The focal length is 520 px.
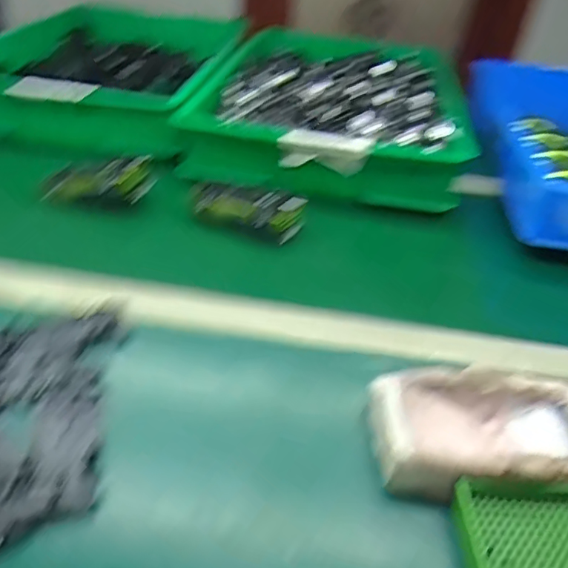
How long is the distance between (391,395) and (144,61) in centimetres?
88.6

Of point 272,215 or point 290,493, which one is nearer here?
point 272,215

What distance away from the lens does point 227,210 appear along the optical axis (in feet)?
1.95

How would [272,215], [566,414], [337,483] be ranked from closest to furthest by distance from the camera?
[566,414], [272,215], [337,483]

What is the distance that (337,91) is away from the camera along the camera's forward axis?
0.81 meters

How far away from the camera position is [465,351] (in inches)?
18.46

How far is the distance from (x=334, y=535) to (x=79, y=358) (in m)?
0.68

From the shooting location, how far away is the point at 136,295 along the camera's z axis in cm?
47.6

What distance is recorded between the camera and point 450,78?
3.441 feet

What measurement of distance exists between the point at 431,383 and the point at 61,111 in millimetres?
602

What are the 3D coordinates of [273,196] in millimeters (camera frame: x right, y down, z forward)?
(-11, -100, 586)

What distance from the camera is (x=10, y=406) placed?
1.239ft

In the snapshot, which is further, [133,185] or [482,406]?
[133,185]

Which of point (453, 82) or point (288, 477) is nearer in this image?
point (288, 477)

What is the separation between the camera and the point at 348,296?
747 mm

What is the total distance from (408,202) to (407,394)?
1.153 feet

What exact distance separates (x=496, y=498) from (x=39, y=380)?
1.100 ft

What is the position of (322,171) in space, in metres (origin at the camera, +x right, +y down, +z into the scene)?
(0.048, -0.139, 0.638)

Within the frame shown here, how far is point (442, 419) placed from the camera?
1.224ft

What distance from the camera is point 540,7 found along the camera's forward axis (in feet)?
3.96

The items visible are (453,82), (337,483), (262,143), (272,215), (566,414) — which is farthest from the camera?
(453,82)

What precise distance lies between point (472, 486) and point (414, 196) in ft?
1.33

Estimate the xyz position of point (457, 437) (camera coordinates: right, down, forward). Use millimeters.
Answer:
(121, 107, 360)
